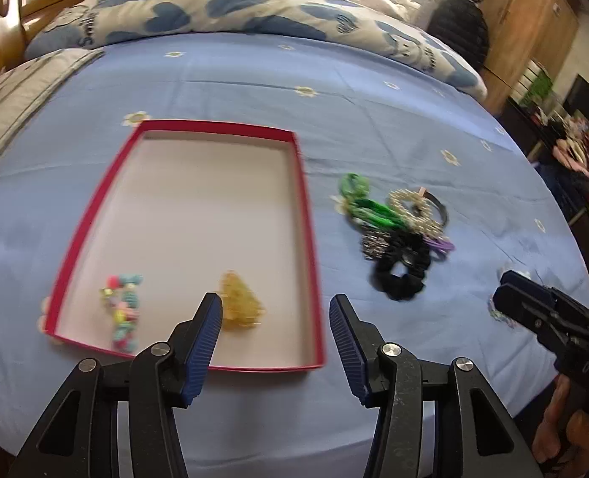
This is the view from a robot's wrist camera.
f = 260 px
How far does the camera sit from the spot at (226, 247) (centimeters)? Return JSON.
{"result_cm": 23.1}
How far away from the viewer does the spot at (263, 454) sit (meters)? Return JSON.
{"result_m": 0.136}
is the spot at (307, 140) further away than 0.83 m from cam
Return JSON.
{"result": false}
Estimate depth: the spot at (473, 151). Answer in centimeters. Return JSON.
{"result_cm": 53.1}
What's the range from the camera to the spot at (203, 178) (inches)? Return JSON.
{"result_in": 10.8}
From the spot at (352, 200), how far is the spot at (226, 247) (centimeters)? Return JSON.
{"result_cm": 15.0}
